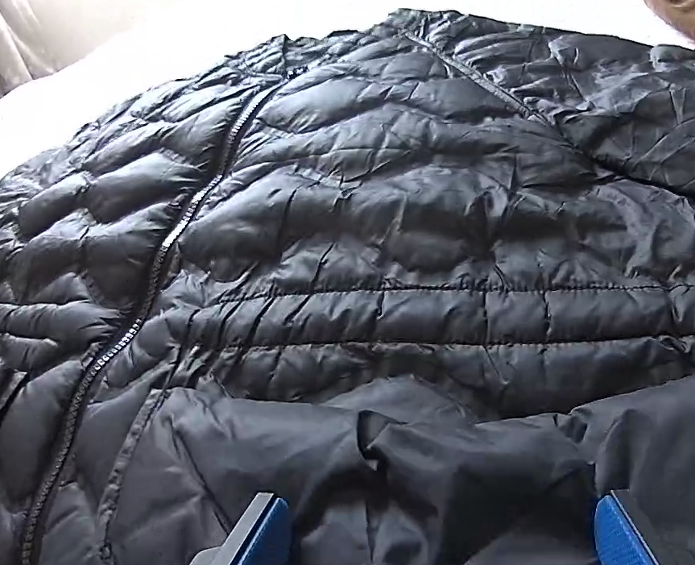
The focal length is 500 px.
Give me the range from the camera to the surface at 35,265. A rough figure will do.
approx. 11 inches
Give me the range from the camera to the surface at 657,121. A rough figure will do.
approx. 8 inches
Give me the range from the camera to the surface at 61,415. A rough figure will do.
approx. 7 inches
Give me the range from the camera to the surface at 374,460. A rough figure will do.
approx. 4 inches
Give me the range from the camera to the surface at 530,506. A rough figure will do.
approx. 4 inches
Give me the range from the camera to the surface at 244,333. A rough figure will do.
approx. 7 inches
